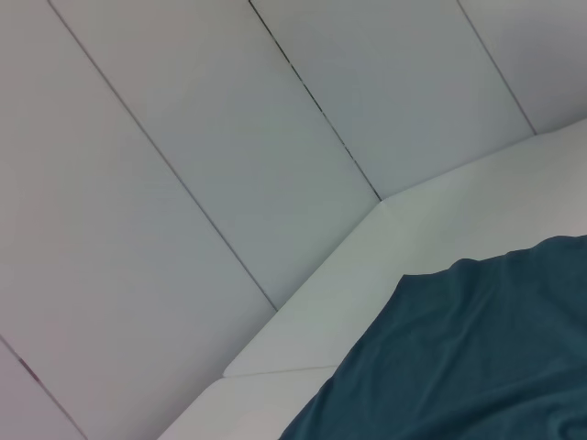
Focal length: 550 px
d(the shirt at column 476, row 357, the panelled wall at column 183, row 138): 73cm.
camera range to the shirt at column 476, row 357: 51cm.
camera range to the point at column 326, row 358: 73cm.
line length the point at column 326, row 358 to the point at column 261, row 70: 68cm.
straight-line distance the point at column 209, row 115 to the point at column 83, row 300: 42cm.
